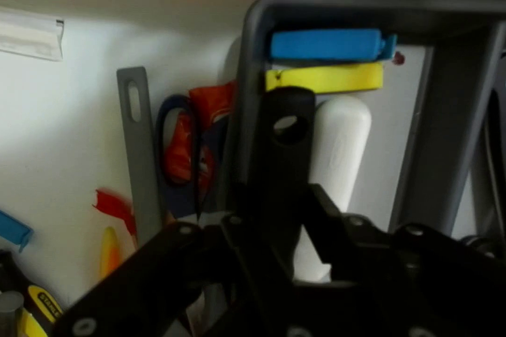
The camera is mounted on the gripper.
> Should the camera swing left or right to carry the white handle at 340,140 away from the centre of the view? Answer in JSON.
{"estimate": "left"}
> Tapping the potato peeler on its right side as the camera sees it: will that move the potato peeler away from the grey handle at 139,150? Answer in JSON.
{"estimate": "no"}
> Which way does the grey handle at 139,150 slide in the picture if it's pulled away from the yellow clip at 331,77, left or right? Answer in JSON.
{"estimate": "left"}
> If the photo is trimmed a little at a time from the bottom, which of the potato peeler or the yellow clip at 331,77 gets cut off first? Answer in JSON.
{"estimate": "the potato peeler"}
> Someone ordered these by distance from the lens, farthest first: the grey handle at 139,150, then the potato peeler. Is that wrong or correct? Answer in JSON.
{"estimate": "correct"}
